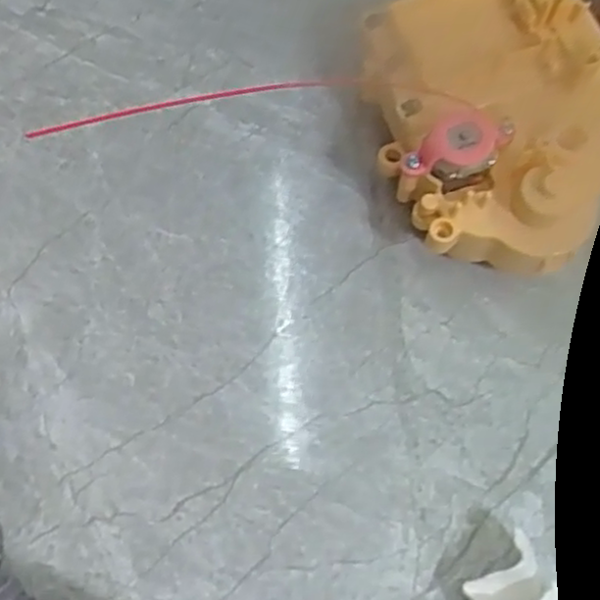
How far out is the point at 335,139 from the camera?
0.25m

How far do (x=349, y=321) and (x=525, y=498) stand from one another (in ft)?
0.25

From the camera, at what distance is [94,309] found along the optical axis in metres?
0.23

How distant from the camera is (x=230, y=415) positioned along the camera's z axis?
223 mm

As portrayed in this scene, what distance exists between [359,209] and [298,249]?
26 mm

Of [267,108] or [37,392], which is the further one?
[267,108]

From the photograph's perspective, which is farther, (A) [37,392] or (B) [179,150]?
(B) [179,150]

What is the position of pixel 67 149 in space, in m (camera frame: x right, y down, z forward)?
(-0.077, -0.050, 0.242)

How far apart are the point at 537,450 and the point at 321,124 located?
0.420 feet

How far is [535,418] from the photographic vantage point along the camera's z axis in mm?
229

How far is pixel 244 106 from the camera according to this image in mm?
254

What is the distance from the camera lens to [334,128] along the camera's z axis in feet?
0.83

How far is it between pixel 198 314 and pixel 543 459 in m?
0.12

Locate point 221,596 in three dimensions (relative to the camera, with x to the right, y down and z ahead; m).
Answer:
(-0.022, 0.084, 0.209)

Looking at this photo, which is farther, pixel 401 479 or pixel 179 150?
pixel 179 150

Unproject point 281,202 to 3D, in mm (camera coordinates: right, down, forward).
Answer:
(-6, -32, 244)

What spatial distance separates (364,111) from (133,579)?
16.5 centimetres

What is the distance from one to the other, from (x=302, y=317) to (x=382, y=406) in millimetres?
37

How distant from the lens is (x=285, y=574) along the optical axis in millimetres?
212

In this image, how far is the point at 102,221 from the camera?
239 mm

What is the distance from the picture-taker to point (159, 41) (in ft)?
0.85
